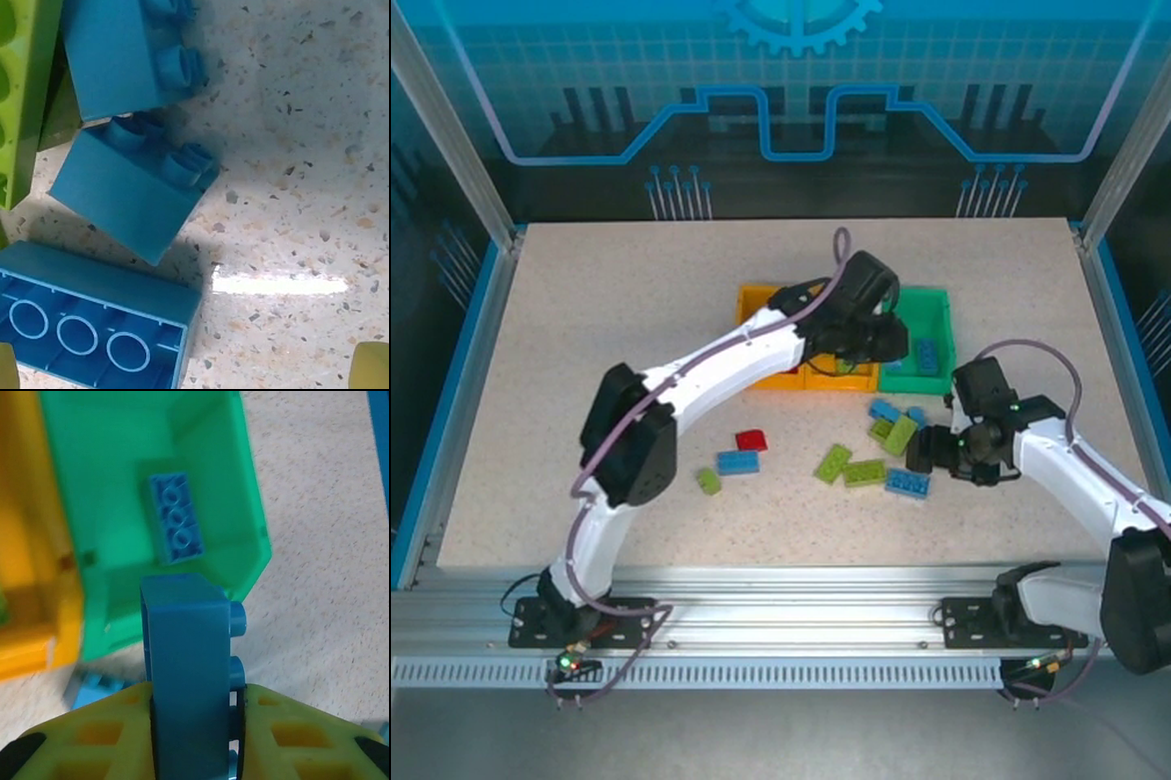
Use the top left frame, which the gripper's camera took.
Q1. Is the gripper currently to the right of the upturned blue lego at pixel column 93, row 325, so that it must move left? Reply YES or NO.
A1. YES

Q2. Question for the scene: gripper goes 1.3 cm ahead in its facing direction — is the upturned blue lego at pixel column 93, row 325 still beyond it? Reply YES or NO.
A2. YES

